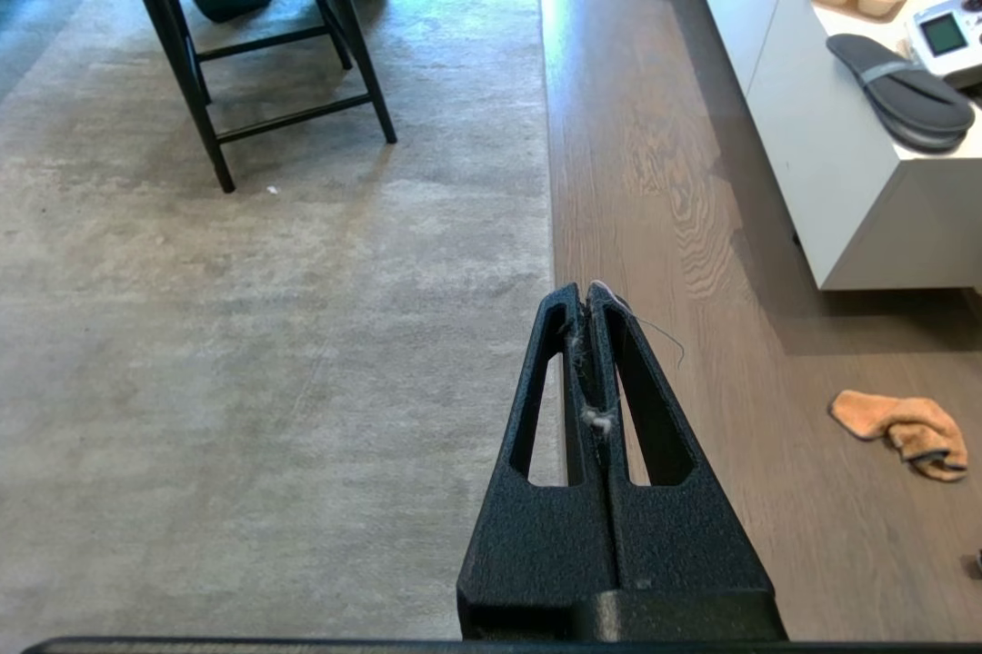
(1) Would you mind estimating how wide the orange cloth is, in centimetres? Reply in plain English.
Solution: Maybe 9.7 cm.
